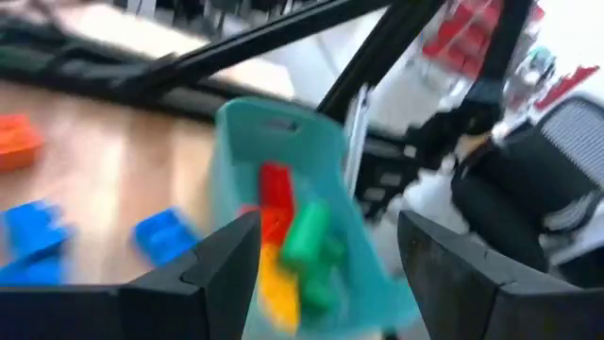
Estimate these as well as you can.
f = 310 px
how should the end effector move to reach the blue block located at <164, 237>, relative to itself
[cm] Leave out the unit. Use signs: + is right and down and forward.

-11.3, +6.6, +9.7

